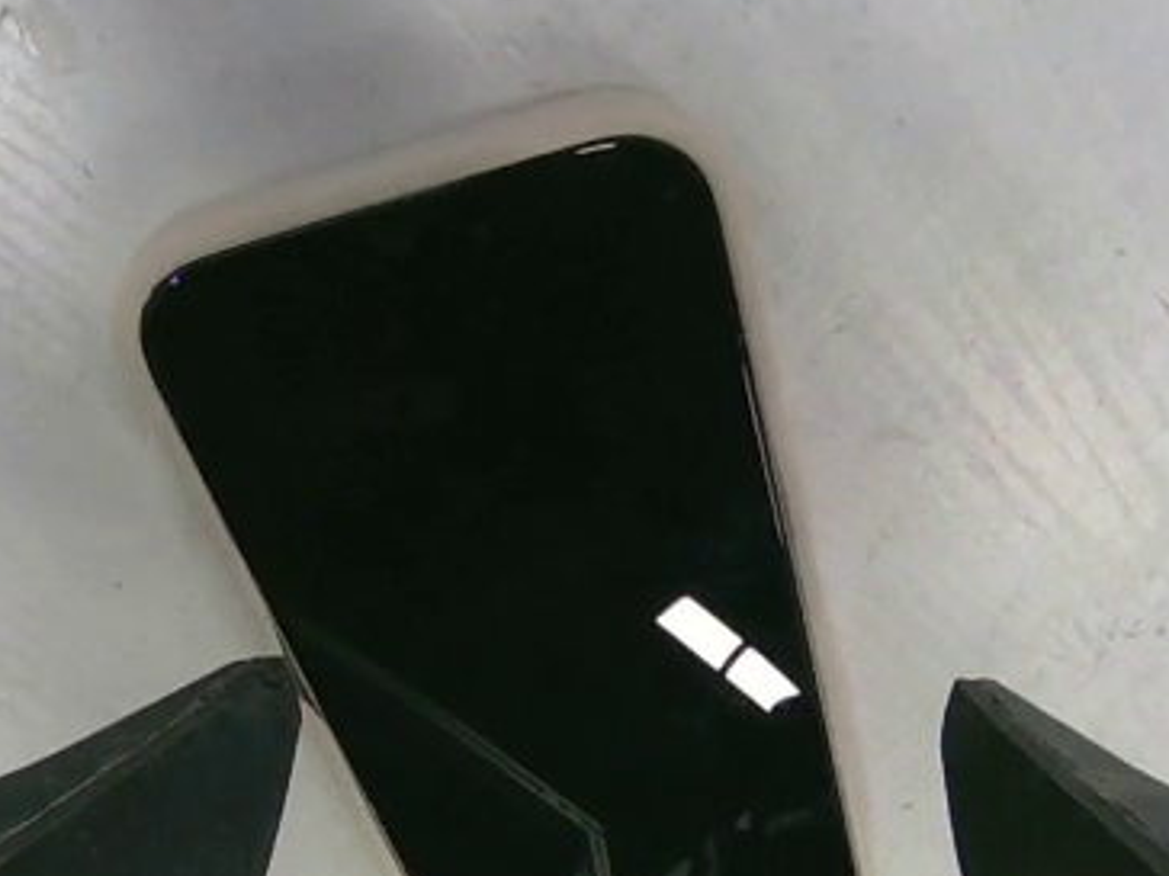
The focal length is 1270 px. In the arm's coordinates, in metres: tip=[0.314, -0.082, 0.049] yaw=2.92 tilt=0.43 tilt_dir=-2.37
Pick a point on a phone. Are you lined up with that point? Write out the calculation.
Phone: pixel (464, 412)
Where the gripper would land: (565, 557)
Error right in the image ≈ -0.012 m
Error up in the image ≈ 0.023 m
Image right, in the arm's axes = (cos(yaw), sin(yaw)) = (cos(2.92), sin(2.92)) = (-0.976, 0.220)
Image up, in the arm's axes = (-sin(yaw), cos(yaw)) = (-0.220, -0.976)
Move = error right × image right + error up × image up = -0.012 × (-0.976, 0.220) + 0.023 × (-0.220, -0.976) = (0.007, -0.025) m
Target = tip + move = (0.314, -0.082) + (0.007, -0.025) = (0.321, -0.107) m
Distance to move = √(0.007² + (-0.025)²) = 0.026 m
Lined up (within 0.02 m)? 0.026 ≥ 0.02, so no
